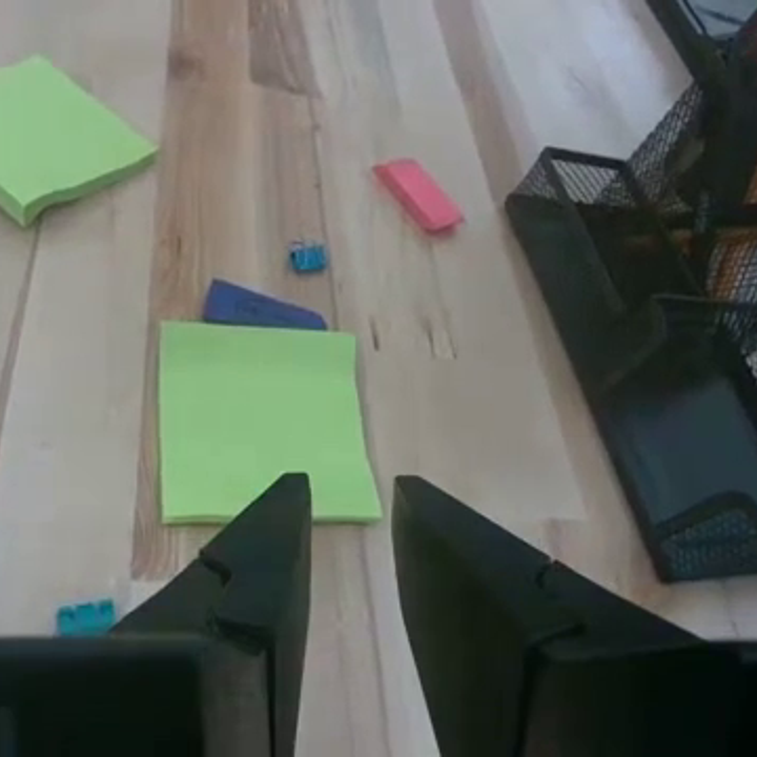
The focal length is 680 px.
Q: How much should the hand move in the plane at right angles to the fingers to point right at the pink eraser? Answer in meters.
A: Just 0.044 metres right and 0.034 metres up.
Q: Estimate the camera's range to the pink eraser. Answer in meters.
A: 0.342 metres.
